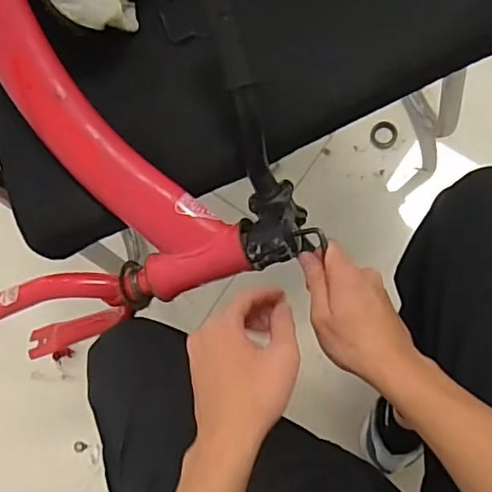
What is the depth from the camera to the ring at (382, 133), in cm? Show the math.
Edge pixels: (383, 120), (383, 150)
Physical span parallel to the image plane ≈ 4.9 cm
Apparent span = 150 - 120 = 30 px
Focal length ≈ 570 px
Distance = focal length * physical span / apparent span = 570 * 4.9 / 30 = 93.1 cm
